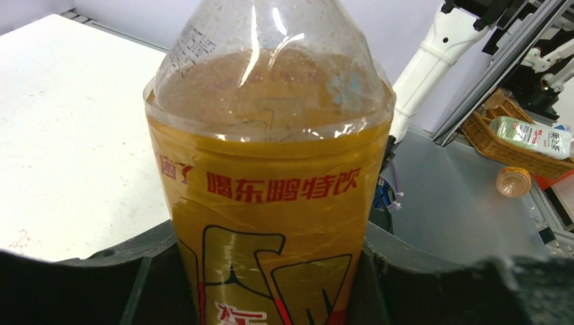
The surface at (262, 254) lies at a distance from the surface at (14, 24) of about 0.873 m.
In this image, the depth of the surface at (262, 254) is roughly 0.068 m.
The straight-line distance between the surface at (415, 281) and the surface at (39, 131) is 0.612 m.
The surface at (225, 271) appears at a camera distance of 0.073 m.
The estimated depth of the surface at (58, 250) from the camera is 0.372 m.
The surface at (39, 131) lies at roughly 0.479 m from the camera.
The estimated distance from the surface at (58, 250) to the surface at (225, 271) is 0.416 m.
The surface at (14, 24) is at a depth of 0.630 m.
